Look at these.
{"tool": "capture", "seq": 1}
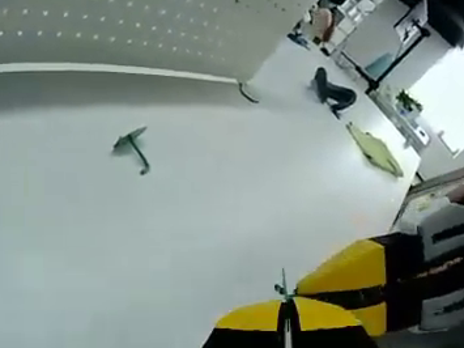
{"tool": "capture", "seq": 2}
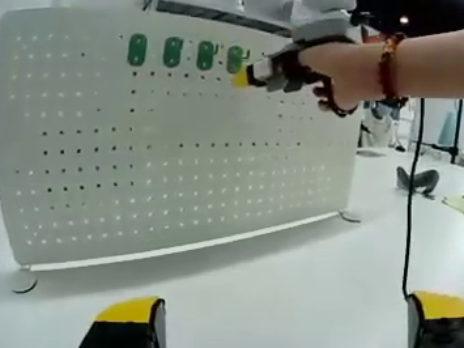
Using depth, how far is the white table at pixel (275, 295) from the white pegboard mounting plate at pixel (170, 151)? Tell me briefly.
Around 0.255 metres.
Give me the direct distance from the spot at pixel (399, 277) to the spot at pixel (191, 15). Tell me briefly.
2.562 metres or so.
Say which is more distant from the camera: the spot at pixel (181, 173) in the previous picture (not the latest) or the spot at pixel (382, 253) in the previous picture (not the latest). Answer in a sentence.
The spot at pixel (181, 173) in the previous picture (not the latest) is further.
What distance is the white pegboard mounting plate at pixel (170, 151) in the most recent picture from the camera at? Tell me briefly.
Close to 0.406 metres.
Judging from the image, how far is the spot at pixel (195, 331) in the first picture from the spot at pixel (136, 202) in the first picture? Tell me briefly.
About 0.125 metres.
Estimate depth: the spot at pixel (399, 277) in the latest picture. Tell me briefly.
Maybe 0.373 metres.
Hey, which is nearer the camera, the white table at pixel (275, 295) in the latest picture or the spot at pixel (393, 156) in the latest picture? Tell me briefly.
The white table at pixel (275, 295) in the latest picture.
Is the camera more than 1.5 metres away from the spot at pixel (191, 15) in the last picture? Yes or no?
yes
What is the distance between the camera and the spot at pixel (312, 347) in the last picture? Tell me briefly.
0.259 metres or so.
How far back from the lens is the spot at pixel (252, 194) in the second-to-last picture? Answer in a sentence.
It's roughly 0.350 metres from the lens.
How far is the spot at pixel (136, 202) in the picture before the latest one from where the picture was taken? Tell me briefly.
Somewhere near 0.248 metres.
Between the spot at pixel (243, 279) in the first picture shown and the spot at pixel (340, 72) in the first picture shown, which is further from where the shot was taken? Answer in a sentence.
It would be the spot at pixel (340, 72) in the first picture shown.
